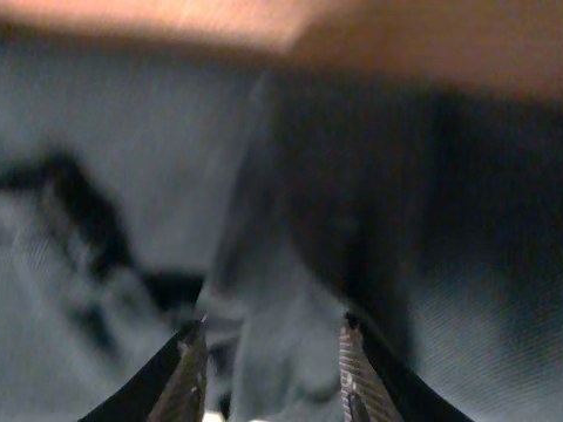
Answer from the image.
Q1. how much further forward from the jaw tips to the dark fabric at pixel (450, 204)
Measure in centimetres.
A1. 2.4 cm.

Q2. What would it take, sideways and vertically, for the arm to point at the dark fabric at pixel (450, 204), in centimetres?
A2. Right by 4.9 cm, then up by 2.9 cm.

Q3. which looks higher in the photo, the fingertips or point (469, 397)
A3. The fingertips.

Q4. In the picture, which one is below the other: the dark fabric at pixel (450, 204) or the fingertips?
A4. The fingertips.

